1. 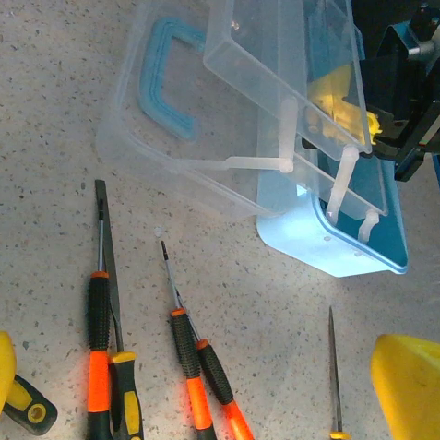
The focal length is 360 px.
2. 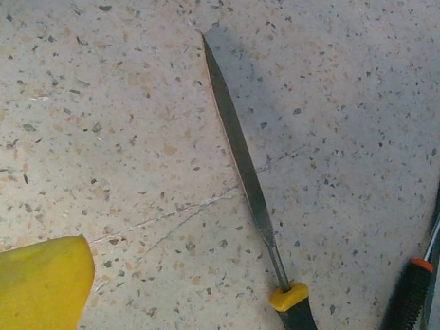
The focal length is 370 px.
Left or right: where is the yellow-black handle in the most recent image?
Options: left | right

right

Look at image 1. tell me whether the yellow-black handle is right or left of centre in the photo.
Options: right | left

left

